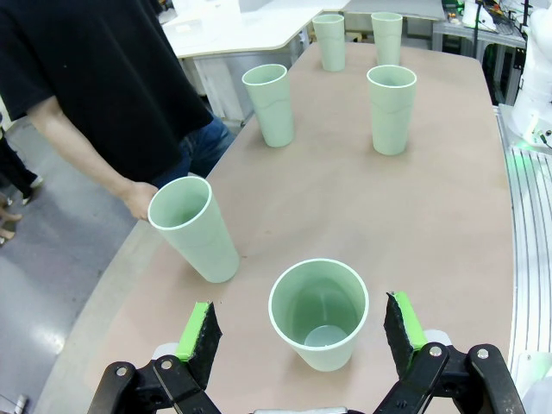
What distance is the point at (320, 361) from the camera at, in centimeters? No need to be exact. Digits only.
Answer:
29
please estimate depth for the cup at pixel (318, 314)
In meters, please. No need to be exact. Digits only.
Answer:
0.37
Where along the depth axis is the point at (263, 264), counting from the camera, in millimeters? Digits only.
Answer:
490
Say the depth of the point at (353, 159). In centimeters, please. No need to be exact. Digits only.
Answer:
60
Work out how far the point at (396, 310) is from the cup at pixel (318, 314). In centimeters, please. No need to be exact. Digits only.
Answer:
26
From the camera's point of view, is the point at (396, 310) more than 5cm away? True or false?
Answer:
true
